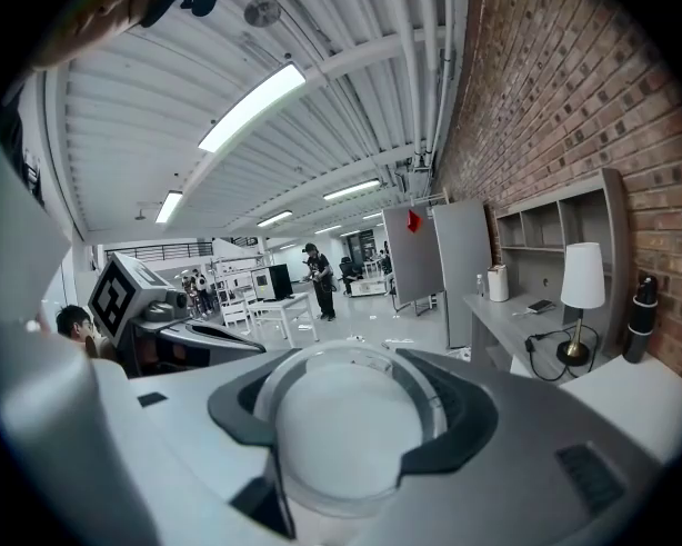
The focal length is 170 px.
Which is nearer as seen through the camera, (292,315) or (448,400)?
(448,400)

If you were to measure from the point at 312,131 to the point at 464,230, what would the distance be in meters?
2.181

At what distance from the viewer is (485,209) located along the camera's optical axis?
127.5 cm

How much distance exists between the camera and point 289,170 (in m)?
2.654

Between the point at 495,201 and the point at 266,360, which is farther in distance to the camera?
the point at 495,201

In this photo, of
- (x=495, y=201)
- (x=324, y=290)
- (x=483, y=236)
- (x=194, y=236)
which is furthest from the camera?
(x=194, y=236)

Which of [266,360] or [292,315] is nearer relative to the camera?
[266,360]

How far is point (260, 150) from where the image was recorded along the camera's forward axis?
1.924 metres

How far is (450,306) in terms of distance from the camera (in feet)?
4.829

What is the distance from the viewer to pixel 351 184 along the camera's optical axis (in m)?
3.492

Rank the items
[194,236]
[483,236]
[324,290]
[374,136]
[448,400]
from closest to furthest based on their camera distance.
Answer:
1. [448,400]
2. [483,236]
3. [374,136]
4. [324,290]
5. [194,236]

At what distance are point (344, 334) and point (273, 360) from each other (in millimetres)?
2704

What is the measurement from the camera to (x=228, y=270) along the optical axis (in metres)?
4.120

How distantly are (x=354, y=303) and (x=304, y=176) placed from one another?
3.091 metres

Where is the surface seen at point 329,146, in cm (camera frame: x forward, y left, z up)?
(221.6, 19.3, 193.5)

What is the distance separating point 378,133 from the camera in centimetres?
206.0

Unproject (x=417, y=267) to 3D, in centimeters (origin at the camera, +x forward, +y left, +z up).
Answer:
(141.5, -67.5, 4.8)

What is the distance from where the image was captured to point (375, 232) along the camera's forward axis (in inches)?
192.20

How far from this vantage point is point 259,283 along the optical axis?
2.201 meters

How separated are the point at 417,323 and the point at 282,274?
2099 mm

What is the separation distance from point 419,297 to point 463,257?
57.2 cm

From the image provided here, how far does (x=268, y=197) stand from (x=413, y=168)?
3.089m

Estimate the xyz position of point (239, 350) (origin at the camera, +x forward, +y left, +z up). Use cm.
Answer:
(14.3, 9.9, -7.6)
